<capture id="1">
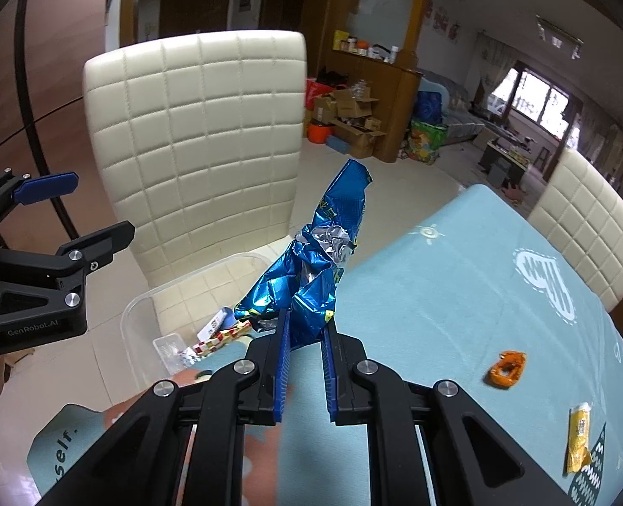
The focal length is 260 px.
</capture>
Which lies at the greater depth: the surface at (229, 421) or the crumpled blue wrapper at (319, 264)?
The crumpled blue wrapper at (319, 264)

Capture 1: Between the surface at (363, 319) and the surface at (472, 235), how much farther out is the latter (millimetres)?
Approximately 108 millimeters

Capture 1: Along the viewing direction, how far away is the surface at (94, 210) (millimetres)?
Approximately 995 millimeters

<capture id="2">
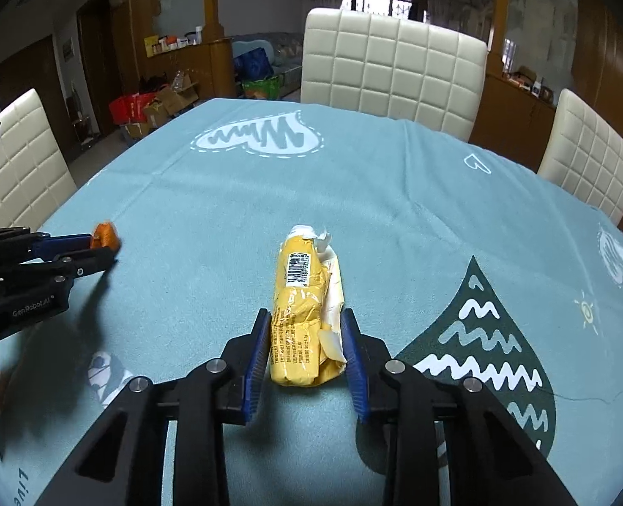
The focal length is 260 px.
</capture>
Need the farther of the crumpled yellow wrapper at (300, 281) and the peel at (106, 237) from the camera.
The peel

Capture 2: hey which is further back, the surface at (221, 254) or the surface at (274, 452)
The surface at (221, 254)

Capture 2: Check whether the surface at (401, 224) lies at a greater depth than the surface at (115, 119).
No

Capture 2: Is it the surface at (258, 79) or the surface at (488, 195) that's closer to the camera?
The surface at (488, 195)

